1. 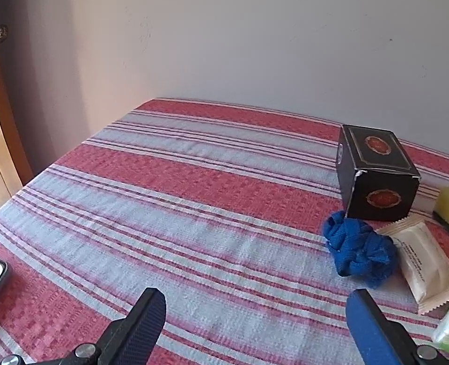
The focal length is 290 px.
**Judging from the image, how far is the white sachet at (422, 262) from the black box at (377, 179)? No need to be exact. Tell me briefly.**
Looks like 3in.

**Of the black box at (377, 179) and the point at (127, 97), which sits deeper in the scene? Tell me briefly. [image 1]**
I think the point at (127, 97).

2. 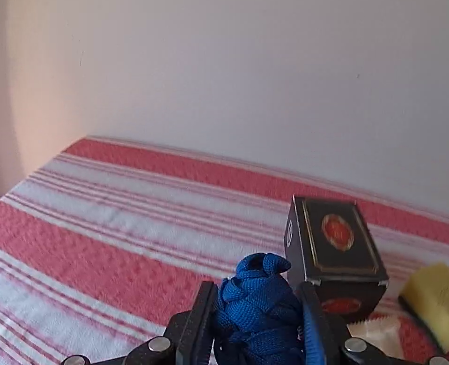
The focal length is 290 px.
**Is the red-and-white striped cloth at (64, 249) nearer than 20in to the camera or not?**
Yes

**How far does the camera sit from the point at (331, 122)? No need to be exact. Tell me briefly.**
13in or so.

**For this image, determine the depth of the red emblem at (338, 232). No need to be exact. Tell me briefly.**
Roughly 7in.

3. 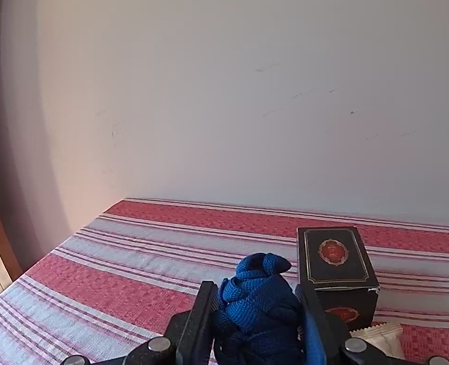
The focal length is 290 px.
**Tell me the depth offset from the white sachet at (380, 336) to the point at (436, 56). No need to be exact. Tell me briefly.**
Something like 4in.

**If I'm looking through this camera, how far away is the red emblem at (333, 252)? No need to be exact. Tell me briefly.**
Looks like 8in.

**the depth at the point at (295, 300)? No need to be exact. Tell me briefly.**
It's 4in away.

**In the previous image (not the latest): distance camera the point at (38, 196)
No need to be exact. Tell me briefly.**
About 11in.

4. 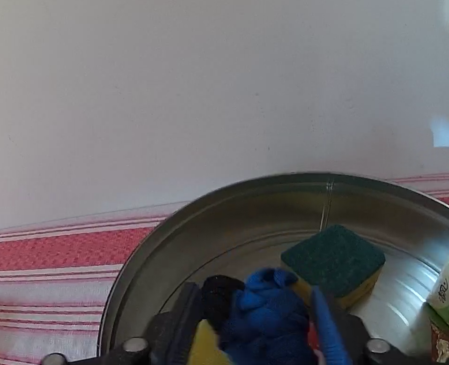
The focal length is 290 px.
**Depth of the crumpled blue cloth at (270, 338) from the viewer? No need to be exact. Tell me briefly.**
Roughly 3in from the viewpoint.

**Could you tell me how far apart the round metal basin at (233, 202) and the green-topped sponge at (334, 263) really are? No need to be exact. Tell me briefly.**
~3in

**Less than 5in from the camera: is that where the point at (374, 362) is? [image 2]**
Yes

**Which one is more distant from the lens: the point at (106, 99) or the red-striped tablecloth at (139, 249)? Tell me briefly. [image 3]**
The point at (106, 99) is further.

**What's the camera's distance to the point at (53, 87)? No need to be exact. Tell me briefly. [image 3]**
The depth is 19in.

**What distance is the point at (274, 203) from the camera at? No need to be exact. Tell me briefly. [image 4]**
Somewhere near 9in.

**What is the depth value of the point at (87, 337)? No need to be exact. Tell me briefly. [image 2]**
Roughly 6in from the viewpoint.

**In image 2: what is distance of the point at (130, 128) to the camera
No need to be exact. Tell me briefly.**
Roughly 15in.

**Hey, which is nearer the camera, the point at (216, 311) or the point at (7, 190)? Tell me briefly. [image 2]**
I'd say the point at (216, 311).

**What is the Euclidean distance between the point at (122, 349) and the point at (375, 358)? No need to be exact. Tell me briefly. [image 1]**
Around 3in, point to point.

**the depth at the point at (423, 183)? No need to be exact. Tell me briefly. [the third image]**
About 12in.

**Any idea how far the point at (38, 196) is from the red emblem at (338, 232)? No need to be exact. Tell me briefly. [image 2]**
Close to 12in.

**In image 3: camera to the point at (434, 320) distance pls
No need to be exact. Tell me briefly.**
Close to 7in.

